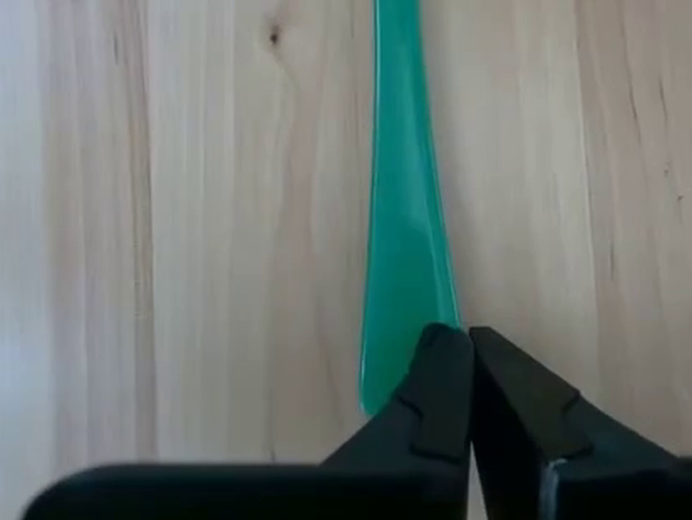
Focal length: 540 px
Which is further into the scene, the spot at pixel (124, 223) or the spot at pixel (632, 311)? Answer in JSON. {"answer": "spot at pixel (124, 223)"}
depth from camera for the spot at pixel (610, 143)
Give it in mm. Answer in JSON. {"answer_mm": 93}
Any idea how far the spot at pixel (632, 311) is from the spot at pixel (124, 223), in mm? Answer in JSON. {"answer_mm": 97}
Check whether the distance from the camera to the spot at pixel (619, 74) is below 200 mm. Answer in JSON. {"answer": true}
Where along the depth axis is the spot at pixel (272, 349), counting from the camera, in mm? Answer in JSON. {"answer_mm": 106}
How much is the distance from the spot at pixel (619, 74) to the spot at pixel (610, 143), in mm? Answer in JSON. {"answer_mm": 13}
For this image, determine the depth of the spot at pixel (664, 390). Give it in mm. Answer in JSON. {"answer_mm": 91}
